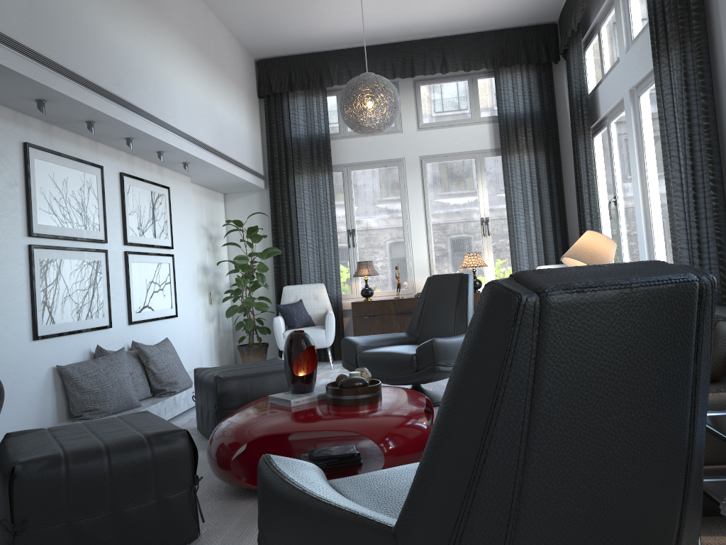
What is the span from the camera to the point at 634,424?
2.97ft

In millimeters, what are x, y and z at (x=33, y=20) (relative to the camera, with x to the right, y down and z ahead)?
(-1579, -1087, 3012)

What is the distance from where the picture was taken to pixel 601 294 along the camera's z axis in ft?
2.77

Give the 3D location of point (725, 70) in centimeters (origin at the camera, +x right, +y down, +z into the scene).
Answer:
(183, -89, 317)

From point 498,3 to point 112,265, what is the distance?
4163 mm

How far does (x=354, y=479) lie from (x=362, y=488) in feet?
0.25

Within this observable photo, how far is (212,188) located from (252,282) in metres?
1.07

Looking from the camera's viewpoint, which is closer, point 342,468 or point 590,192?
point 342,468

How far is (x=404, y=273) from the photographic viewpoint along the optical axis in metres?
6.69

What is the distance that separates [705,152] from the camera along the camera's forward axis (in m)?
3.35

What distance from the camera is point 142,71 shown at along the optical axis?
412 centimetres

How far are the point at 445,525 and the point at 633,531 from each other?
11.8 inches

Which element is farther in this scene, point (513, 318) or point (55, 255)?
point (55, 255)

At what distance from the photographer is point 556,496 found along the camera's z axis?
88 cm

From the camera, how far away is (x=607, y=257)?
3869 mm

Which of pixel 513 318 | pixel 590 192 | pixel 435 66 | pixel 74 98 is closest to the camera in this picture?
pixel 513 318

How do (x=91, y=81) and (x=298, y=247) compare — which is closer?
(x=91, y=81)

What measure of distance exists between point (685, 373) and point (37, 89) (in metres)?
3.17

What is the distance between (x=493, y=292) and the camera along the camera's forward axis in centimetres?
84

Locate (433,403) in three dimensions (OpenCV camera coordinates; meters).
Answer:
(0.44, 0.97, 3.90)

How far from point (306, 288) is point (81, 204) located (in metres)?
2.90

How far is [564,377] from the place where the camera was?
0.85 meters

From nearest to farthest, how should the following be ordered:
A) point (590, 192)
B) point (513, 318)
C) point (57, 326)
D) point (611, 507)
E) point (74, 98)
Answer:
point (513, 318) < point (611, 507) < point (74, 98) < point (57, 326) < point (590, 192)
